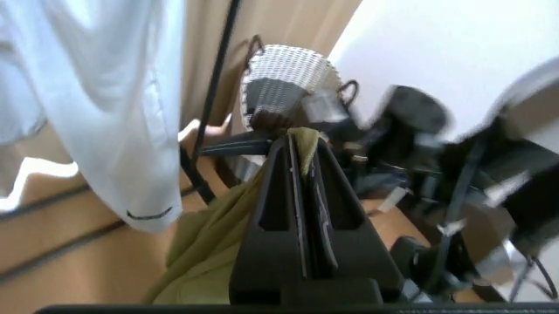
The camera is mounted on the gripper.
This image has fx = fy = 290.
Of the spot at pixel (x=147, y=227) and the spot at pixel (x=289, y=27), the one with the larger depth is the spot at pixel (x=289, y=27).
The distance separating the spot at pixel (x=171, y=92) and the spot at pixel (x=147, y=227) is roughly 14.2in.
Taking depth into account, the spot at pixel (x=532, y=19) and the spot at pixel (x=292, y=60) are 28.4in apart.
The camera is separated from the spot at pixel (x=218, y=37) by 33.4in.
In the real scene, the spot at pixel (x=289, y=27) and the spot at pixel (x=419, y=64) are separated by 19.8in, point to point.
